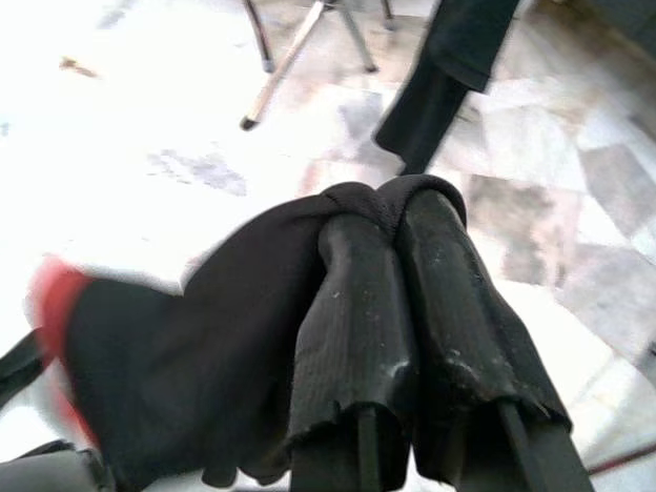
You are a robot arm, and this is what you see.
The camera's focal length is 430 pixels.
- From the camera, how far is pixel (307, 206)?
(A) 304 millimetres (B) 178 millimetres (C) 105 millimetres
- C
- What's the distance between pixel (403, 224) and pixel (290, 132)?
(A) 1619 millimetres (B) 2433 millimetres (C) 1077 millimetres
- C
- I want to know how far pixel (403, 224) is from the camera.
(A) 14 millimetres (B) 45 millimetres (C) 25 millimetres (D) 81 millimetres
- D
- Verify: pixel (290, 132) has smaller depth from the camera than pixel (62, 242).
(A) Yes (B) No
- B
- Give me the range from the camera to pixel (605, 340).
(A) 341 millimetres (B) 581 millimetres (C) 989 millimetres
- C
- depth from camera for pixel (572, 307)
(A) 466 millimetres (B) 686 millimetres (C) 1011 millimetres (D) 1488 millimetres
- C
